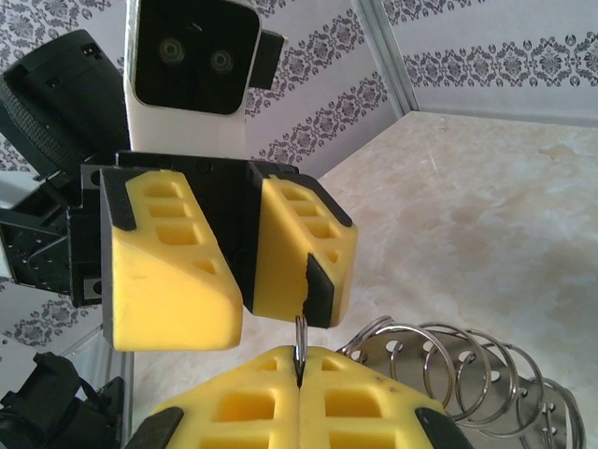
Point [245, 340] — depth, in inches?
19.3 inches
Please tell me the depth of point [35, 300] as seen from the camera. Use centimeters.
67.8 centimeters
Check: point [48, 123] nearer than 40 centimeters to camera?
yes
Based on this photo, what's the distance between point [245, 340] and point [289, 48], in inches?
21.4 inches
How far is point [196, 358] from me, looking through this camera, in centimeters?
51.0 centimeters
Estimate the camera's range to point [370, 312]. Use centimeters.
41.9 centimeters
